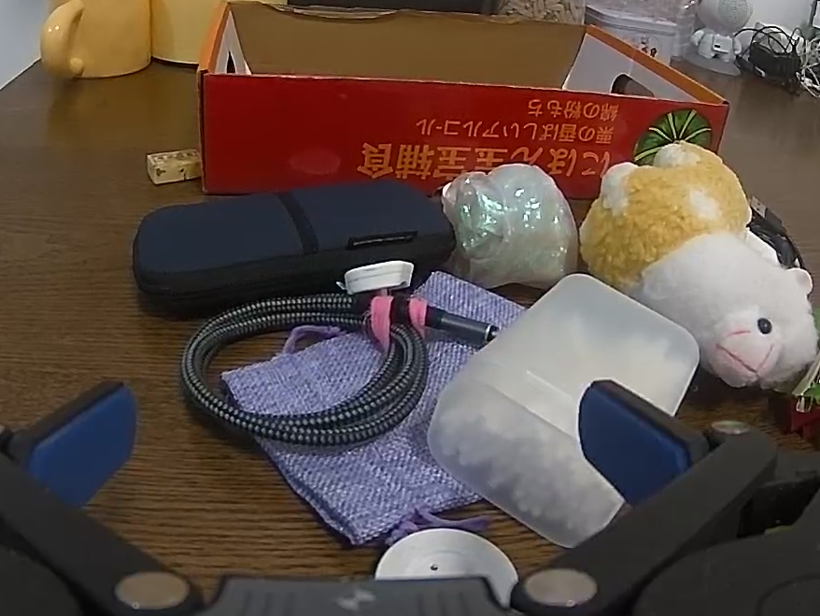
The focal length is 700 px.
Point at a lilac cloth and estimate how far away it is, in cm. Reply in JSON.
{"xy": [365, 487], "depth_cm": 20.1}
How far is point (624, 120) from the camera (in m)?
0.396
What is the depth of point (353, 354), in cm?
26.2
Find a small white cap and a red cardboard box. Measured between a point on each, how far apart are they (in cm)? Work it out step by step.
Small white cap: pixel (387, 276), depth: about 27.5 cm
Red cardboard box: pixel (308, 94), depth: about 36.4 cm
Difference across the image: about 9.5 cm
Depth difference = 36.4 - 27.5 = 8.9 cm
Straight-line distance = sqrt(difference across the image^2 + depth difference^2) = sqrt(9.5^2 + 8.9^2) = 13.0 cm
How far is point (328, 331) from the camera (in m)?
0.275
